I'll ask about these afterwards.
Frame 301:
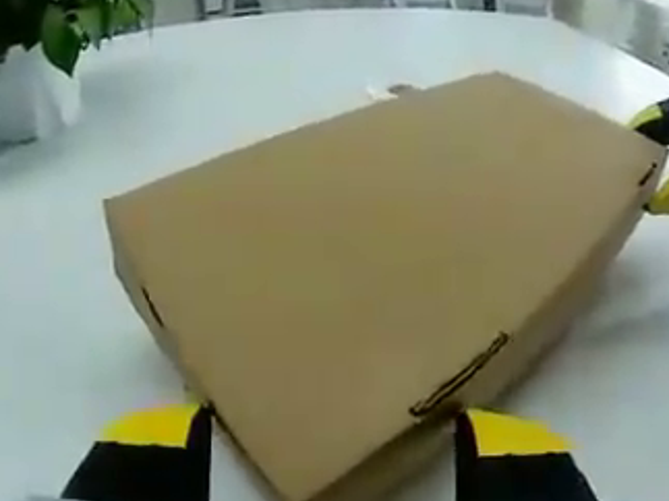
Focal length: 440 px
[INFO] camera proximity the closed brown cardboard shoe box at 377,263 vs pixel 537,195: closed brown cardboard shoe box at 377,263
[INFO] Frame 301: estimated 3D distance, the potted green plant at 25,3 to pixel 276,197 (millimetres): 404
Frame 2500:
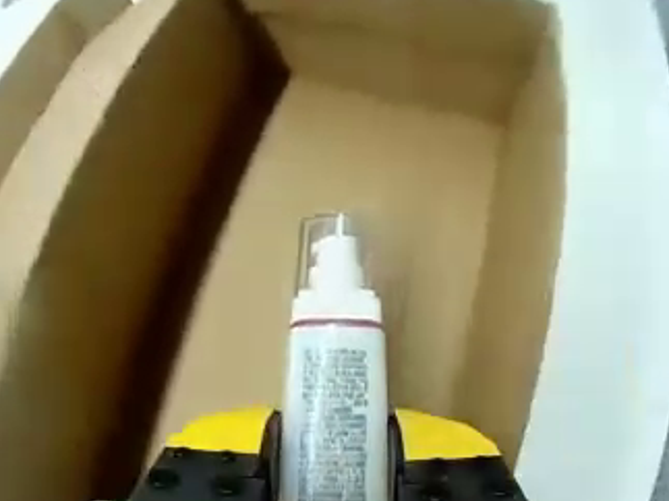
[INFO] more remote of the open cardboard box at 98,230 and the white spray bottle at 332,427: open cardboard box
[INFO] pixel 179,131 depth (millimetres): 177
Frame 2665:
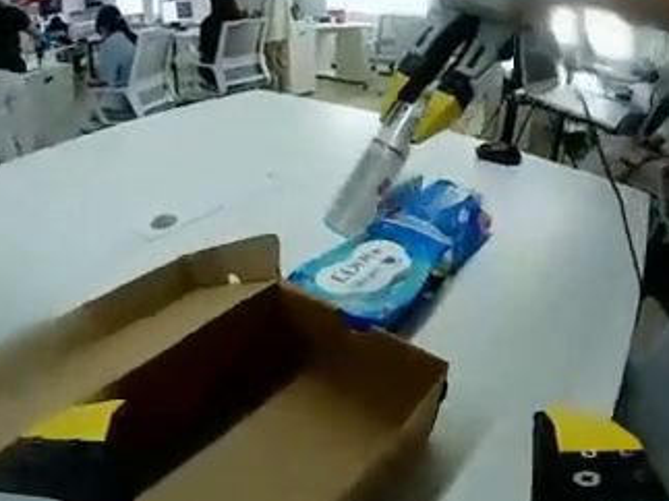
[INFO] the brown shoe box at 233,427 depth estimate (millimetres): 323
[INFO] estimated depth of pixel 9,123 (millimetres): 2053
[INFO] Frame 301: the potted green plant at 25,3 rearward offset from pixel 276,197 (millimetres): 146
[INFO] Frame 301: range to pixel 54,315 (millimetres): 242
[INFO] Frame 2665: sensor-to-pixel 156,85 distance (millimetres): 2569
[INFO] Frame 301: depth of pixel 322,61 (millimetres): 608
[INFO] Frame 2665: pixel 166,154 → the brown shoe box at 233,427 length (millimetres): 660
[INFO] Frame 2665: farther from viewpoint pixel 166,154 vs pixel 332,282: pixel 166,154
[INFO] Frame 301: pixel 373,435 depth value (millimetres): 98
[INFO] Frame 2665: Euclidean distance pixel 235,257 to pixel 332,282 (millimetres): 99
